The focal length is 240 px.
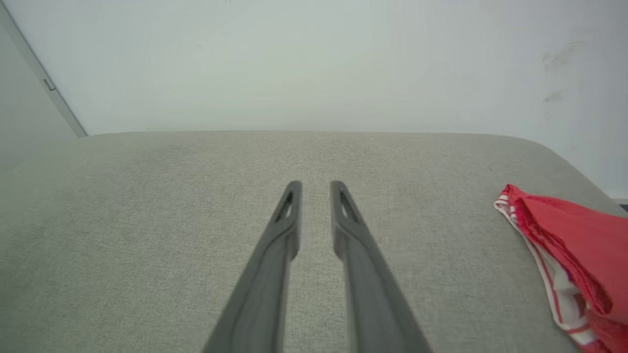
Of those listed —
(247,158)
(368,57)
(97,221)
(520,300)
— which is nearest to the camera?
(520,300)

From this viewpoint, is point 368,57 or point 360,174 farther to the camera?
point 368,57

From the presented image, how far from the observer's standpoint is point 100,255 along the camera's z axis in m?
0.266

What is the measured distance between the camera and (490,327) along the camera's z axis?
19.2 cm

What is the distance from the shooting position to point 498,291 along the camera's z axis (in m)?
0.212

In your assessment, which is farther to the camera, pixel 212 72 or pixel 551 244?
pixel 212 72

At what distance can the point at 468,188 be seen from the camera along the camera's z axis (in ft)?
1.057

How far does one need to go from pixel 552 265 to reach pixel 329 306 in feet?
0.707

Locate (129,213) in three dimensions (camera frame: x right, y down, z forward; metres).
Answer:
(-0.244, 0.054, 0.314)

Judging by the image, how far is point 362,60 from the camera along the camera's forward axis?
0.566 m

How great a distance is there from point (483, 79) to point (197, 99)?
2.421 feet

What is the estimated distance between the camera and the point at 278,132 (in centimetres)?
52.5

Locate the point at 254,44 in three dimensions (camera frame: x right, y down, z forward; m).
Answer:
(-0.143, -0.315, 0.584)

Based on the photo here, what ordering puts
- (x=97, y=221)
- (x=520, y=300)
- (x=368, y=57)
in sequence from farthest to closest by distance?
1. (x=368, y=57)
2. (x=97, y=221)
3. (x=520, y=300)

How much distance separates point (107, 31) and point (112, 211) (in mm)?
598

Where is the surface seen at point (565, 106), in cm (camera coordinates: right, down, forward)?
(60.2, -16.0, 54.7)

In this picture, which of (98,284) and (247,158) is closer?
(98,284)

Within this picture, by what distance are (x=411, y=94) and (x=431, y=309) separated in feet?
1.686

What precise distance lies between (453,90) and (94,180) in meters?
0.750

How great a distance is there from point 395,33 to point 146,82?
684 millimetres

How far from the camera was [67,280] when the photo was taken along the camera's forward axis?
24.5 cm

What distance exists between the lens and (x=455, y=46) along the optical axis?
1.709 ft

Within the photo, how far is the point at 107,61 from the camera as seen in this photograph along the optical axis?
668 mm
